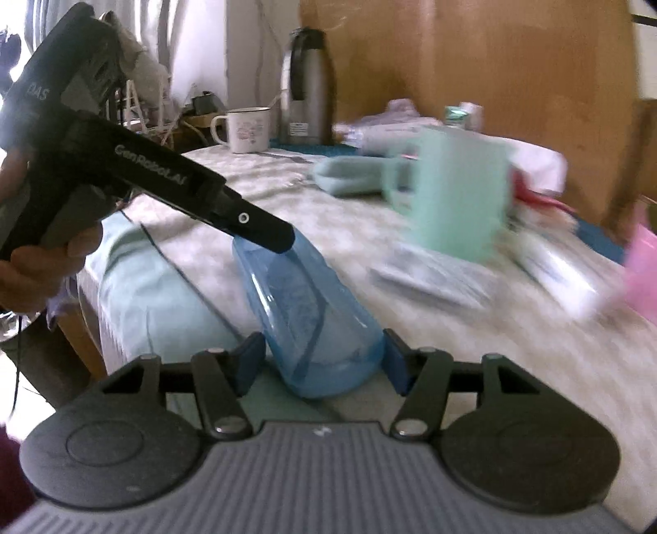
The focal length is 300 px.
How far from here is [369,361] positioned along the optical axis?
0.118 m

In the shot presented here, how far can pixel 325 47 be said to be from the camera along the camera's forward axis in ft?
1.692

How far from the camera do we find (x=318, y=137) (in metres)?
0.590

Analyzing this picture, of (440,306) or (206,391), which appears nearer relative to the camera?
(206,391)

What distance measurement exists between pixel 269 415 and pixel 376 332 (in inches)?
2.39

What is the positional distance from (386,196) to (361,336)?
0.252 m

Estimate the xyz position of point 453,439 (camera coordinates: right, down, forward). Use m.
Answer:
(0.026, 0.034, 0.048)

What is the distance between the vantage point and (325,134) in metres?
0.595

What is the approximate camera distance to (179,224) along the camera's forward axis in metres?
0.284

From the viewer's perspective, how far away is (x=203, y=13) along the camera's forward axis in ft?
1.975

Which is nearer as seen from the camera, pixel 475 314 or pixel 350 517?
pixel 350 517

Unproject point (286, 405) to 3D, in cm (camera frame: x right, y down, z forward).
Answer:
(-1.5, 6.4, 12.8)

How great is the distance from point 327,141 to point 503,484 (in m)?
0.642

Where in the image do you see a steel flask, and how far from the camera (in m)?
(306, 86), 0.533 m

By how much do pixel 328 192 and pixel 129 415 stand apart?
313mm

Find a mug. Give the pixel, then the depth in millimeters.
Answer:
[246, 127], 522 millimeters

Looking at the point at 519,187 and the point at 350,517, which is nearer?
the point at 350,517

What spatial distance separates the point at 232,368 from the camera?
0.090 meters

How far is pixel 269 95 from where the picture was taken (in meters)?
0.770
